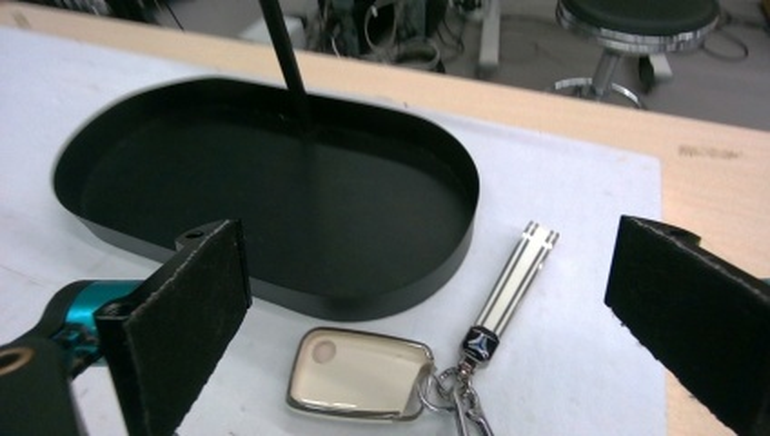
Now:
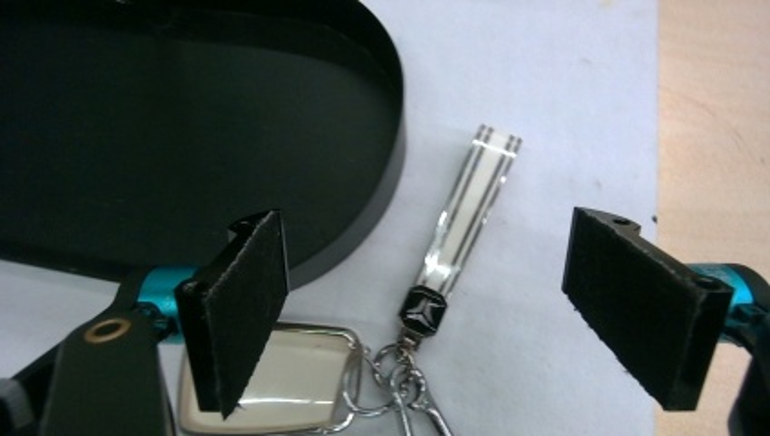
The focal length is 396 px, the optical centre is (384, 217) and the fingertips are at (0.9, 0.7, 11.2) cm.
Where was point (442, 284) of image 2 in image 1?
[495, 326]
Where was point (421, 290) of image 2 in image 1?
[479, 330]
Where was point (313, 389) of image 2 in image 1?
[392, 386]
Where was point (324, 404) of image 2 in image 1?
[400, 397]
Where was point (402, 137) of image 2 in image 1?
[474, 220]
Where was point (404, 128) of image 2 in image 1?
[474, 217]
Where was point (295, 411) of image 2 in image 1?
[377, 400]
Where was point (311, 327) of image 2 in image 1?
[396, 339]
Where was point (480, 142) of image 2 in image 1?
[527, 235]
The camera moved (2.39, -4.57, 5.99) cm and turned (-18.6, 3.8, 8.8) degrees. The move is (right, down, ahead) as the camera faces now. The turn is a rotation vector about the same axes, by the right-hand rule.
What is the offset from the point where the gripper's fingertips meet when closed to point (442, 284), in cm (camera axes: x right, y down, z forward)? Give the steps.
Match in image 1: (495, 326)
Lens distortion: small
Corrected for the turn = (495, 326) rotated by (18.6, -3.8, -8.8) degrees = (469, 179)
Parallax in y = 179 - 284 = -105 px
Pixels from centre = 179 - 217 = -38 px
Depth = (focal length * move down - pixels from centre * move ahead) / parallax = (396 * (-4.57) - (-38) * 5.99) / (-105) = (-1809.72 - (-227.62)) / (-105) = -1582.1 / (-105) = 15.1 cm
Right of the camera = (x - centre x) * depth / focal length = (442 - 384) * 15.1 / 396 = 2.2 cm
Down from the camera = (y - centre y) * depth / focal length = (284 - 217) * 15.1 / 396 = 2.6 cm
Offset = (right, down, depth) - fingertips = (2.2, 2.6, 15.1) - (0.9, 0.7, 11.2) = (1.3, 1.9, 3.9) cm
Is that point where the fingertips would close? no
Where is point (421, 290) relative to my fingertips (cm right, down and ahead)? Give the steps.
Match in image 1: (479, 330)
Lens distortion: small
Corrected for the turn = (479, 330) rotated by (18.6, -3.8, -8.8) degrees = (455, 185)
Parallax in y = 185 - 290 = -105 px
Pixels from centre = 185 - 217 = -32 px
Depth = (focal length * move down - pixels from centre * move ahead) / parallax = (396 * (-4.57) - (-32) * 5.99) / (-105) = (-1809.72 - (-191.68)) / (-105) = -1618.04 / (-105) = 15.4 cm
Right of the camera = (x - centre x) * depth / focal length = (421 - 384) * 15.4 / 396 = 1.4 cm
Down from the camera = (y - centre y) * depth / focal length = (290 - 217) * 15.4 / 396 = 2.8 cm
Offset = (right, down, depth) - fingertips = (1.4, 2.8, 15.4) - (0.9, 0.7, 11.2) = (0.5, 2.1, 4.2) cm
Is that point where the fingertips would close? no
